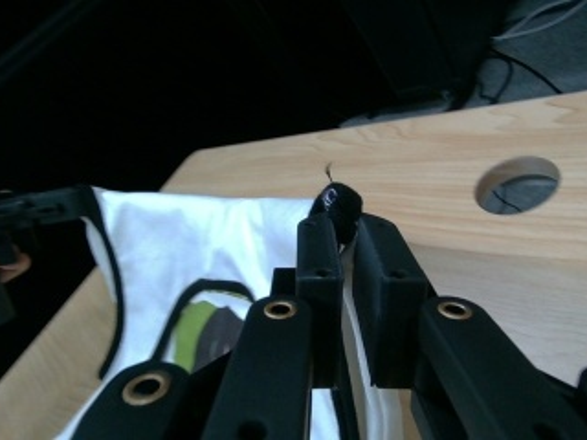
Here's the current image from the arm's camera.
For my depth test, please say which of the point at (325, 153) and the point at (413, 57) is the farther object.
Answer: The farther one is the point at (413, 57).
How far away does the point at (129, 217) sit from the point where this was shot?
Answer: I'd say 33.2 centimetres.
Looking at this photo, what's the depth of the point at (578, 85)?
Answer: 122.1 centimetres, roughly.
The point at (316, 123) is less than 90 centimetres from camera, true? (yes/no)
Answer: no
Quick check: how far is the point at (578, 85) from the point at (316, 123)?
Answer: Close to 86.5 centimetres.
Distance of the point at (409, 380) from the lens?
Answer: The point at (409, 380) sits about 7.6 centimetres away.
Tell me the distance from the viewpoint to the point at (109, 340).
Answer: 43.2 centimetres from the camera.
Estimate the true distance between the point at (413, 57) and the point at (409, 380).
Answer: It's about 161.8 centimetres.
